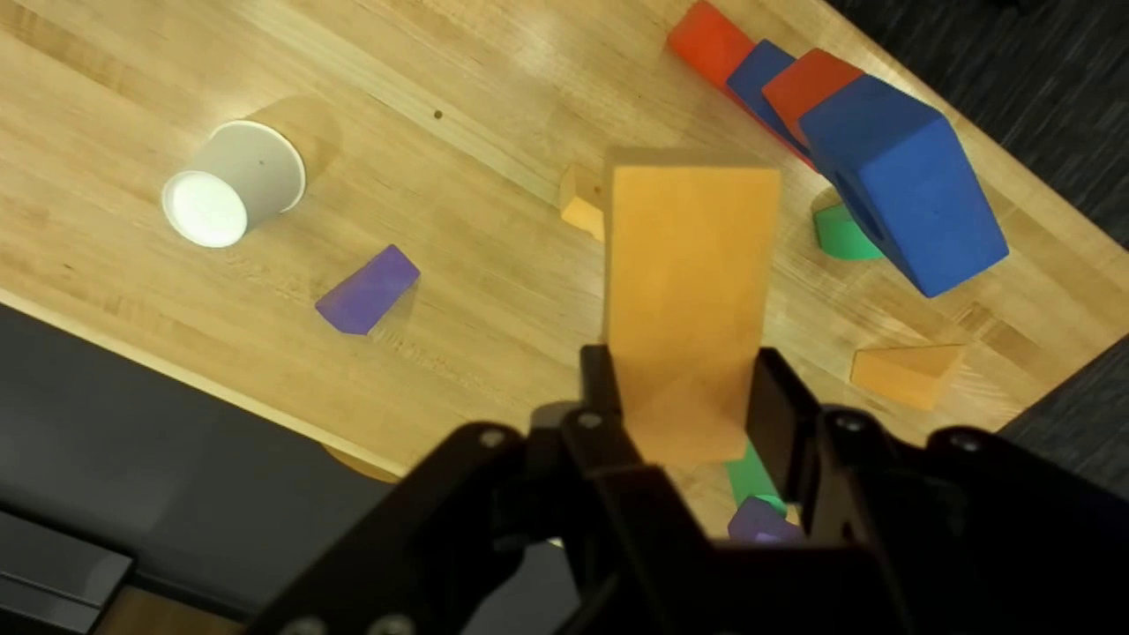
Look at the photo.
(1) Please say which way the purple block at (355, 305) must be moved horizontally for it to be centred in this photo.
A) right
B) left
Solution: A) right
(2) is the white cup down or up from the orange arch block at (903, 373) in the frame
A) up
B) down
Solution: A) up
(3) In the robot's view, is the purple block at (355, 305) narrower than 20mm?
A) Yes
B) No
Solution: B) No
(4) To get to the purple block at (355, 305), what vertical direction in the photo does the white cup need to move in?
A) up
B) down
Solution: B) down
